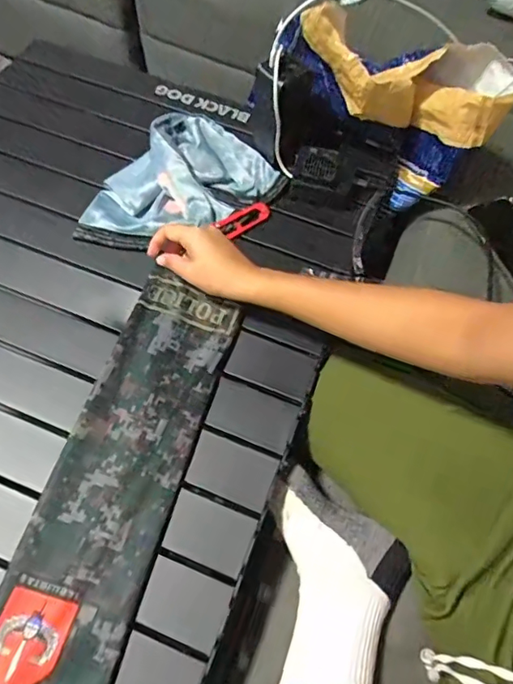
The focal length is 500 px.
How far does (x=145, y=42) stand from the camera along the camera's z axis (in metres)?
1.090

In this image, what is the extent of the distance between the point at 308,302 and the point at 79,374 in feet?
0.825

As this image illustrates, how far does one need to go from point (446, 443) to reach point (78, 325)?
41.1 cm

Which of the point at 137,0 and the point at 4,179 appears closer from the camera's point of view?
the point at 4,179

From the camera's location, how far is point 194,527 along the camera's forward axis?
490 millimetres

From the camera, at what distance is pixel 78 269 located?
0.591 meters

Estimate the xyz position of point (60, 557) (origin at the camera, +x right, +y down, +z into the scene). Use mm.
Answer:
(-166, 182, 448)

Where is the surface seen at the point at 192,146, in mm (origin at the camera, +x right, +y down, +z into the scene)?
(-83, -255, 641)

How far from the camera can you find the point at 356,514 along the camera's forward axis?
0.532 metres

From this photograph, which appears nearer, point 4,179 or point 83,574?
point 83,574

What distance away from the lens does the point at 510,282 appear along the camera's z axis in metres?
0.647

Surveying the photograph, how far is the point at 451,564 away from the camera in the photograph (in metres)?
0.485

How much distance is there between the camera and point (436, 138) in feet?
2.092

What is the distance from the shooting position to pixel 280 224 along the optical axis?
63.0cm

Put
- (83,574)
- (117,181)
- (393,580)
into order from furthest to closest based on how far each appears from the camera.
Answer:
(117,181), (393,580), (83,574)

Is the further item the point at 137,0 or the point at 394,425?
the point at 137,0

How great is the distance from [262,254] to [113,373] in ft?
0.740

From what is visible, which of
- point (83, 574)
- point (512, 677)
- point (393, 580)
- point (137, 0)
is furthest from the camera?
point (137, 0)

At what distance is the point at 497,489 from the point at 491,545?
0.165 ft

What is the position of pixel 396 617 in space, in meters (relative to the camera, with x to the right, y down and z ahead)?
(0.137, 0.267, 0.507)

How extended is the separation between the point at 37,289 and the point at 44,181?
170 millimetres

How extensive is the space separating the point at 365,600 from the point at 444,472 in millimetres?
142

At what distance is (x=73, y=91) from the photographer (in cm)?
72.0
